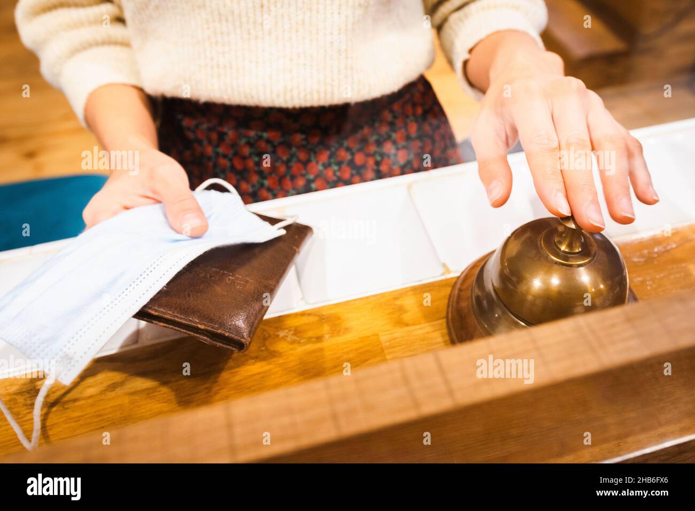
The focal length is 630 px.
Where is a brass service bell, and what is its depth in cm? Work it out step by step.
Location: (538, 280)
Endpoints: (447, 309), (620, 255)
Span in pixels = sqrt((620 - 447)^2 + (309 - 255)^2) = 181 px
True span: about 10.6 cm
Depth = focal length * true span / span in pixels = 630 * 10.6 / 181 = 36.9 cm
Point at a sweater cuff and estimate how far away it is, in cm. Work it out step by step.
Location: (480, 30)
Endpoints: (451, 51), (544, 9)
Span in pixels = sqrt((544 - 451)^2 + (51 - 9)^2) = 102 px
True span: about 8.8 cm
Depth = focal length * true span / span in pixels = 630 * 8.8 / 102 = 54.4 cm
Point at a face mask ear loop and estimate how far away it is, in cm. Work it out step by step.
Location: (234, 191)
Endpoints: (205, 180), (292, 223)
Span in pixels = sqrt((292 - 205)^2 + (223 - 180)^2) = 97 px
True span: about 7.2 cm
Depth = focal length * true span / span in pixels = 630 * 7.2 / 97 = 46.8 cm
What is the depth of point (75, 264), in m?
0.390
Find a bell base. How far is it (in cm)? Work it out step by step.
Location: (465, 311)
Endpoints: (446, 309), (631, 288)
Span in pixels = sqrt((631 - 446)^2 + (309 - 288)^2) = 186 px
True span: about 12.2 cm
Depth = focal length * true span / span in pixels = 630 * 12.2 / 186 = 41.3 cm
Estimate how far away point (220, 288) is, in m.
0.390
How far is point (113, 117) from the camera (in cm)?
51.2
